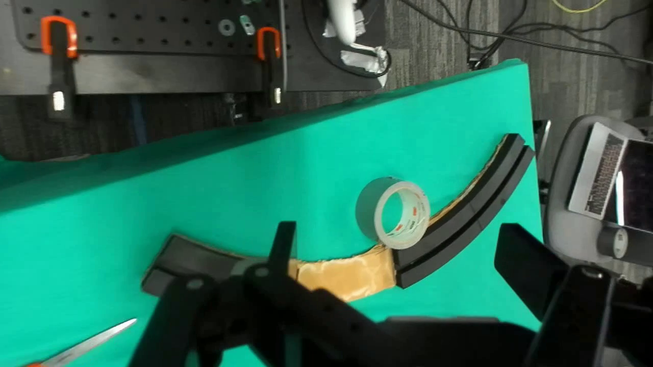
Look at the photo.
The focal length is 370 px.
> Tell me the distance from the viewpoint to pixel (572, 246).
Around 139.1 centimetres.
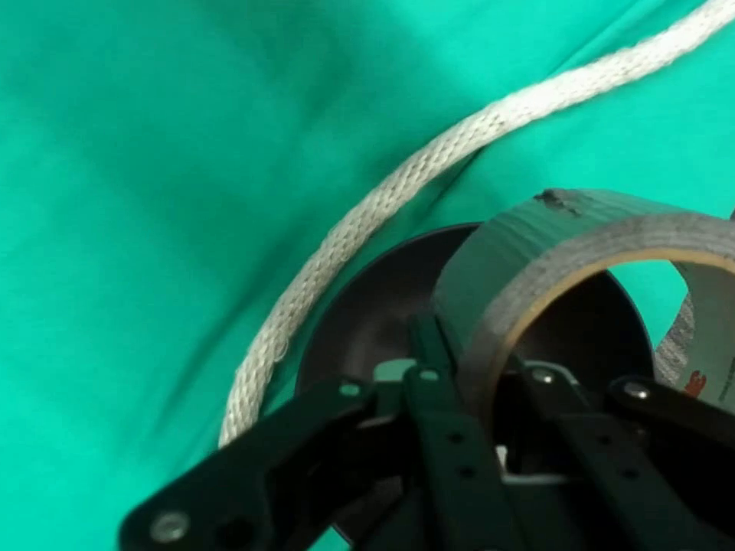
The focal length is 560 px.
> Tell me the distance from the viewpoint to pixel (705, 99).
Around 32.3 centimetres.
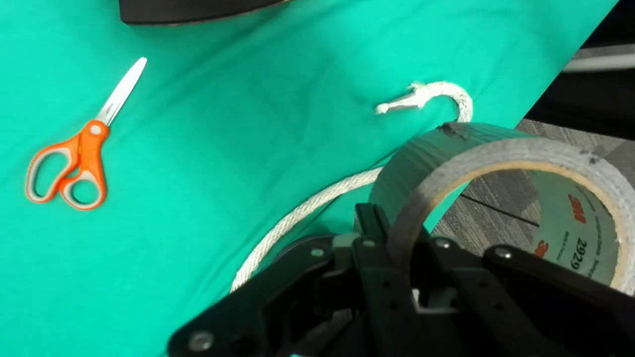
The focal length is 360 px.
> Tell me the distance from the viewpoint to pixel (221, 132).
Around 44.9 centimetres.
